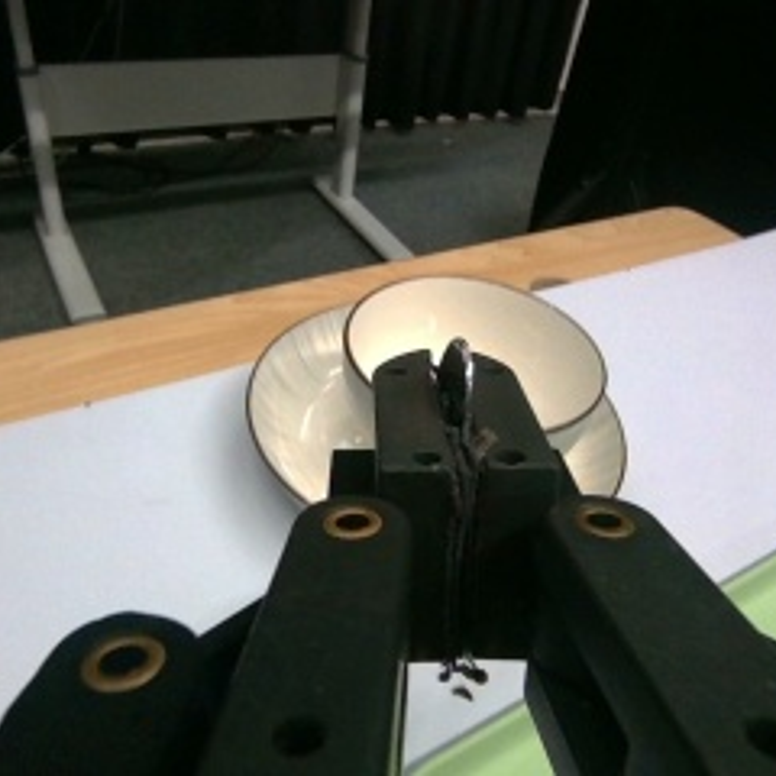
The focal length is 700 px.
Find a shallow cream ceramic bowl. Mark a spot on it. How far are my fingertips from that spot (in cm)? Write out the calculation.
Where the fingertips would meet: at (435, 428), depth ≈ 11.2 cm
Shallow cream ceramic bowl: at (421, 312), depth ≈ 34.1 cm
Forward = object depth - fingertip depth = 34.1 - 11.2 = 22.9 cm
Right of the fingertips ≈ 1.5 cm
Down from the fingertips ≈ -4.3 cm
Total distance = √(forward² + right² + down²) = √(22.9² + 1.5² + (-4.3)²) = 23.3 cm
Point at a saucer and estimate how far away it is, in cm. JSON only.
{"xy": [308, 415], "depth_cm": 35.1}
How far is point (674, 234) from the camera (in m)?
0.636
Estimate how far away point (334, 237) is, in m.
1.800
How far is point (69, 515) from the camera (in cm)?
30.0
